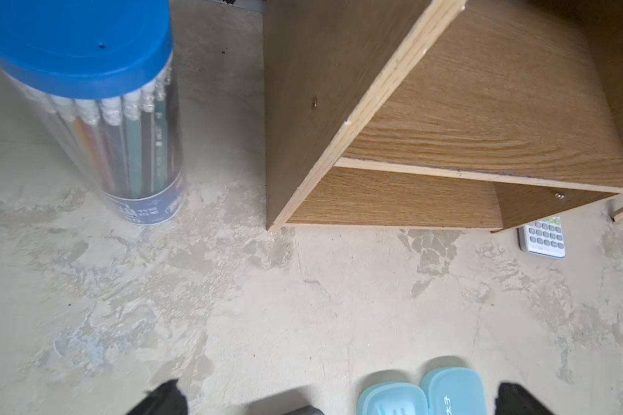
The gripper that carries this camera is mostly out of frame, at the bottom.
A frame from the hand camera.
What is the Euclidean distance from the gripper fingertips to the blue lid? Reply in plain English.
Distance from the claw tips to the blue lid is estimated at 0.141 m.
